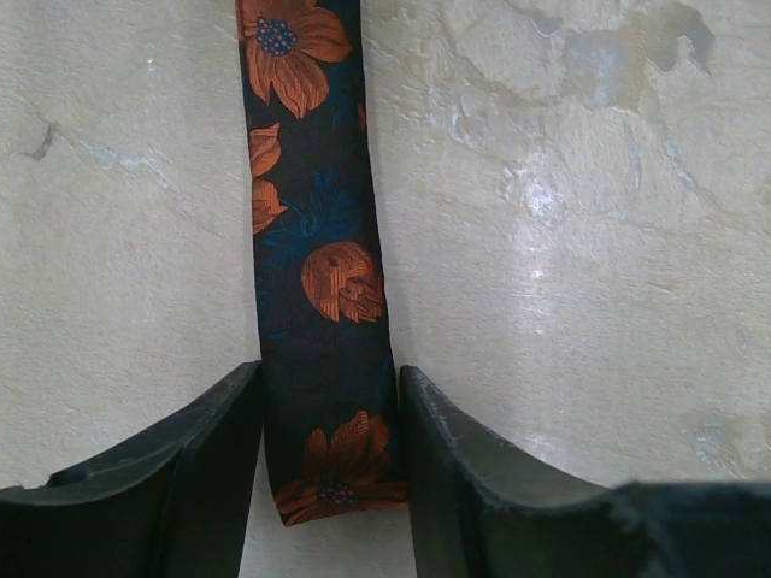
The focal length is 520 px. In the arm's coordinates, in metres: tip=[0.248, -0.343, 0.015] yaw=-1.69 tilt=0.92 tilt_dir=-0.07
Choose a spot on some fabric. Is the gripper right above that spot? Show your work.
Fabric: pixel (336, 472)
Spot straight below the gripper: (330, 376)
Error right in the image ~ 0.004 m
Error up in the image ~ -0.023 m
Image right, in the arm's axes = (cos(yaw), sin(yaw)) = (cos(-1.69), sin(-1.69)) = (-0.119, -0.993)
Image up, in the arm's axes = (-sin(yaw), cos(yaw)) = (0.993, -0.119)
Move = error right * image right + error up * image up = 0.004 * (-0.119, -0.993) + (-0.023) * (0.993, -0.119) = (-0.023, -0.001) m
Target = tip + move = (0.248, -0.343) + (-0.023, -0.001) = (0.225, -0.344) m
Distance to move = sqrt((-0.023)**2 + (-0.001)**2) = 0.023 m
Lined up (within 0.02 m)? 0.023 >= 0.02, so no
